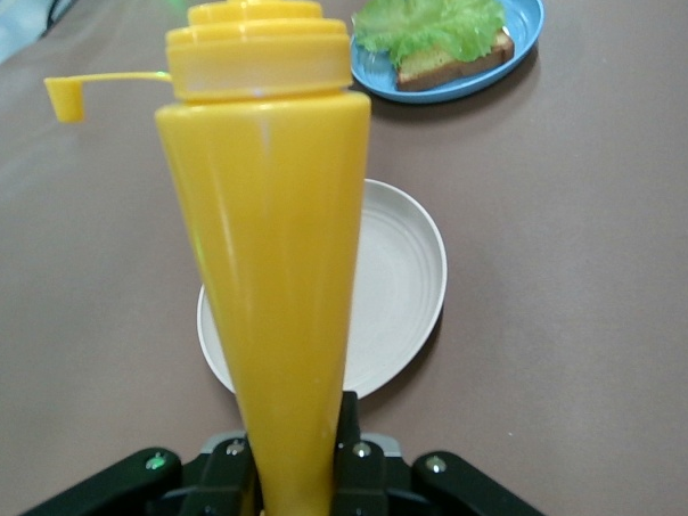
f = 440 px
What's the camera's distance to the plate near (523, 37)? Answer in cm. The depth is 42.8 cm.
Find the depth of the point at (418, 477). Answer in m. About 0.107 m.
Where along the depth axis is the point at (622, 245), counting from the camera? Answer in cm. Looks like 30.4 cm.
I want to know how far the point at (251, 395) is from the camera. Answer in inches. Estimated at 4.0 in.
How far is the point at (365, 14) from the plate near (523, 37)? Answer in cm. approx 17.2 cm
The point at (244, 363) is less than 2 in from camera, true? No
